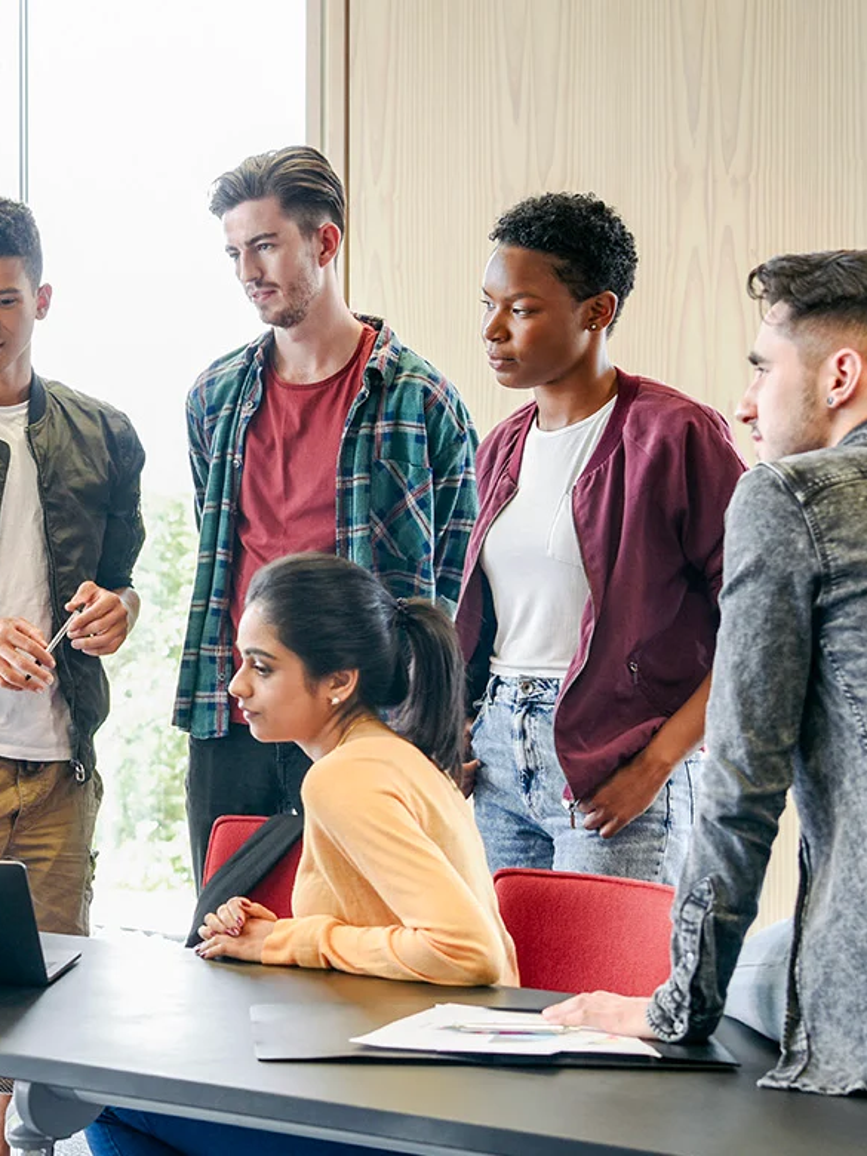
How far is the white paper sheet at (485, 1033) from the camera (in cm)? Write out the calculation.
Opposite edges: (349, 1041), (660, 1054)
Real span ≈ 32.7 cm
Apparent span = √((660 - 349)² + (1054 - 1041)²) = 311 px
Focal length ≈ 1810 px
Depth = focal length × real span / apparent span = 1810 × 32.7 / 311 = 190.3 cm
